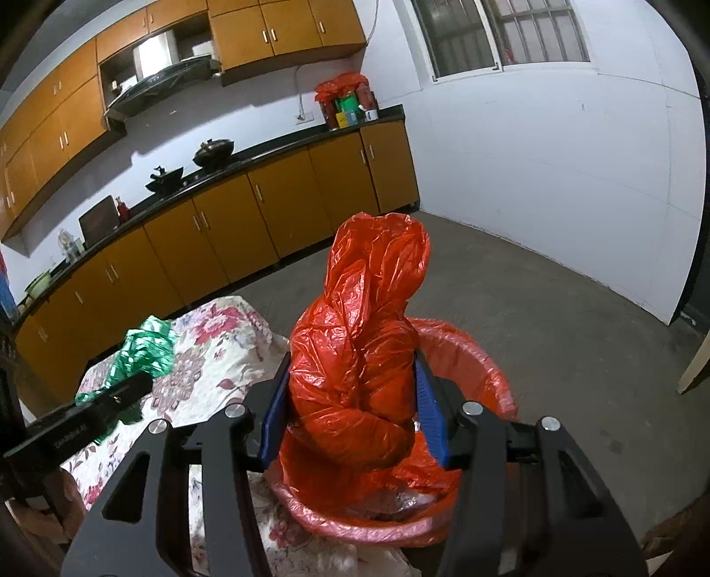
In this image, is the knotted orange plastic bag @ (x=353, y=343) narrower than 2 centimetres? Answer yes or no. -> no
